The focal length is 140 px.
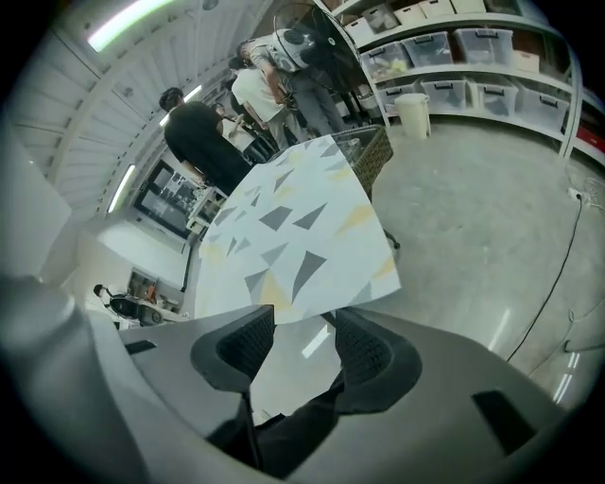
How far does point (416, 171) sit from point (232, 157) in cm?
145.7

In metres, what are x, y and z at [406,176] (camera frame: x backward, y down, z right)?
(-0.924, -0.459, 0.777)

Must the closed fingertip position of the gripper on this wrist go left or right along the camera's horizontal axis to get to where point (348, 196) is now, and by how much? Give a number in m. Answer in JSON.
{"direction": "right", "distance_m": 0.079}

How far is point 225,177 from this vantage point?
105.3cm

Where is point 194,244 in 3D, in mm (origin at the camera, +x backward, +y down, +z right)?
(-4186, 277, -3737)

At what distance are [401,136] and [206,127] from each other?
1824mm

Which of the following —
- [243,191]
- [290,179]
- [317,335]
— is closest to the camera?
[290,179]

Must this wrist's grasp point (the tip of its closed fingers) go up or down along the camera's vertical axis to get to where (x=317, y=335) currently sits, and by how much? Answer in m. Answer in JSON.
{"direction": "down", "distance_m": 0.538}

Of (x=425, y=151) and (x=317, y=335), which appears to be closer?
(x=317, y=335)

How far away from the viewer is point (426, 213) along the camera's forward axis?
718mm

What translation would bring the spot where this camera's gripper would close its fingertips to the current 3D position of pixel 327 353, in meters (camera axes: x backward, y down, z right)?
(-0.568, 0.604, 0.136)

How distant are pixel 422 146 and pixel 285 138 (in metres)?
1.534

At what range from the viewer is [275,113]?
4.266 ft

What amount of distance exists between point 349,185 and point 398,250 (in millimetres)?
692

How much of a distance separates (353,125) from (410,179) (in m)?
1.616

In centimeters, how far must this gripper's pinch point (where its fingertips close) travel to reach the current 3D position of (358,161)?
27.0

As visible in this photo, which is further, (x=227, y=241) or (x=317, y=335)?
(x=317, y=335)

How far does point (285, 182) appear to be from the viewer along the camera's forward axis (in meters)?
0.401

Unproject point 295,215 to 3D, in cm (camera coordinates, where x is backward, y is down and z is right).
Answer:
(-28.3, -4.2, -1.8)

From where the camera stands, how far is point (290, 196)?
337 mm

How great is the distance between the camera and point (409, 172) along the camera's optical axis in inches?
36.19

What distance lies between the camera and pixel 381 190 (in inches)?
39.37

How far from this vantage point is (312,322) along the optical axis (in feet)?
2.668

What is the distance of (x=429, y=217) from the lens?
695 mm

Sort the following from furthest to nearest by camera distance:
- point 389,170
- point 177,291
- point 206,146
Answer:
point 177,291
point 389,170
point 206,146

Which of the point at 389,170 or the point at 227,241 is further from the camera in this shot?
the point at 389,170

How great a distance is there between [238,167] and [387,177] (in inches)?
48.12
